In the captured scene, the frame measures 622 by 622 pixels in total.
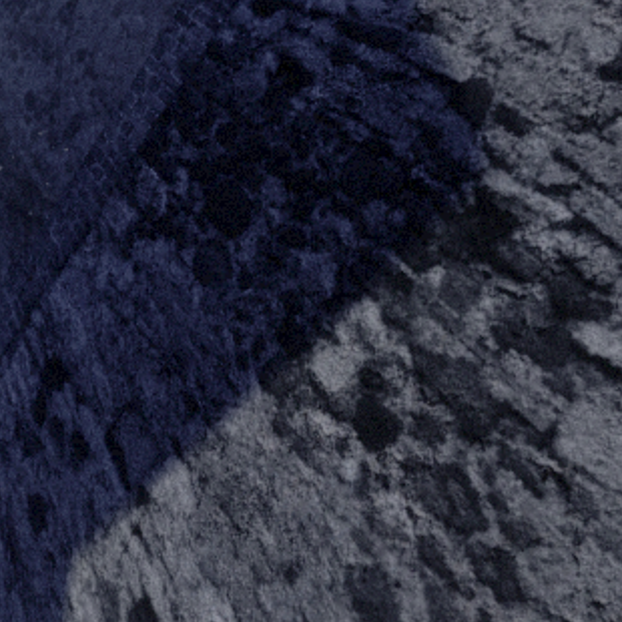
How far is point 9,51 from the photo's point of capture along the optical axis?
20.8 feet

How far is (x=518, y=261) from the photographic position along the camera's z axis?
2003 millimetres

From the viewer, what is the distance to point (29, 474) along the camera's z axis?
3290mm

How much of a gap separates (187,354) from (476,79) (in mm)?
1575

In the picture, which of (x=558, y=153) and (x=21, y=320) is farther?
(x=21, y=320)

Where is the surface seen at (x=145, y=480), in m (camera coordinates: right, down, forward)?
(-0.72, 0.70, 2.76)

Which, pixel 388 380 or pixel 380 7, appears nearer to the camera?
pixel 388 380

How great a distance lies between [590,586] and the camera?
1.76 meters

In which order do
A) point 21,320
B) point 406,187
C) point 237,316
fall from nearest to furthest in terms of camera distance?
point 406,187
point 237,316
point 21,320

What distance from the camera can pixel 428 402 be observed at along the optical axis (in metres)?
2.09

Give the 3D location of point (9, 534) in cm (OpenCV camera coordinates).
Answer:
(-156, 113, 328)

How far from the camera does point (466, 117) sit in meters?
2.20

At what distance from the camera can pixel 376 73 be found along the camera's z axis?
8.08 feet

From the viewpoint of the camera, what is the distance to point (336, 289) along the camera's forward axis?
2374 millimetres

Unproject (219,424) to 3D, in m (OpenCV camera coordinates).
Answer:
(-0.37, 0.43, 2.58)

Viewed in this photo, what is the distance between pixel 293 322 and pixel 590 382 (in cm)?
102

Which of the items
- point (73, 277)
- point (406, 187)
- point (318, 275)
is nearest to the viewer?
point (406, 187)

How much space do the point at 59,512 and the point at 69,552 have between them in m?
0.20

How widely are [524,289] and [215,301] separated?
1.27 metres

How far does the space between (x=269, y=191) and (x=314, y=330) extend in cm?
66

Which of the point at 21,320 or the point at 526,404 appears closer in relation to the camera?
the point at 526,404

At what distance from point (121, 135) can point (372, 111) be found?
66.3 inches

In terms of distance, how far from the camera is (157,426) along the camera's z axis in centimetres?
279
